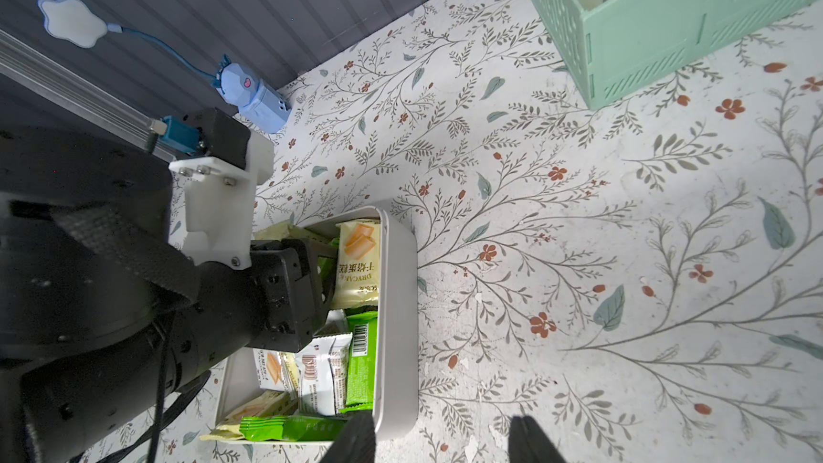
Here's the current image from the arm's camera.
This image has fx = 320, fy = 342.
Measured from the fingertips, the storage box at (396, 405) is 170 mm away.
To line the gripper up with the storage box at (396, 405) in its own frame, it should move 38 mm to the left and 124 mm down.
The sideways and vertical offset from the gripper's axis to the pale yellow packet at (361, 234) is 78 mm to the left and 32 mm down.
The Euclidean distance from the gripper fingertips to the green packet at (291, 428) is 204 mm.
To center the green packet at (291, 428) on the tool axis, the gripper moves 117 mm to the left and 135 mm down.
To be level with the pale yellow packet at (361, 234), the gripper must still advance 206 mm.
